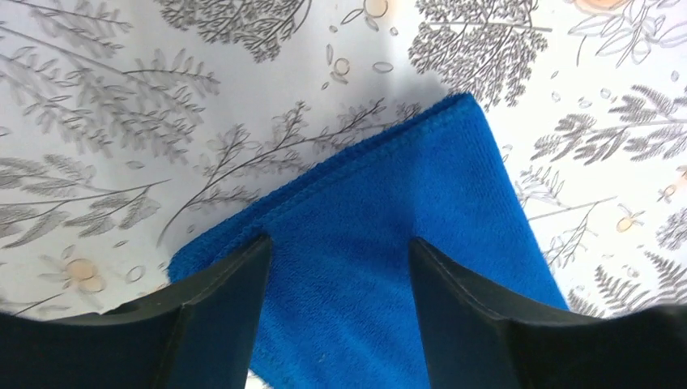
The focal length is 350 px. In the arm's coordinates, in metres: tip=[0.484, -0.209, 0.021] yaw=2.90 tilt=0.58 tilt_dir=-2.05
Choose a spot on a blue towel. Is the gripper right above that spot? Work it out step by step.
Blue towel: at (416, 182)
Spot straight below the gripper: (336, 236)
Gap right in the image ≈ 0.034 m
Gap up in the image ≈ 0.025 m
Image right, in the arm's axes = (cos(yaw), sin(yaw)) = (cos(2.90), sin(2.90)) = (-0.971, 0.239)
Image up, in the arm's axes = (-sin(yaw), cos(yaw)) = (-0.239, -0.971)
Move = gap right × image right + gap up × image up = 0.034 × (-0.971, 0.239) + 0.025 × (-0.239, -0.971) = (-0.039, -0.016) m
New position = tip + move = (0.484, -0.209) + (-0.039, -0.016) = (0.445, -0.225) m
Distance to move = √((-0.039)² + (-0.016)²) = 0.042 m
Lined up (within 0.02 m)? 0.042 ≥ 0.02, so no
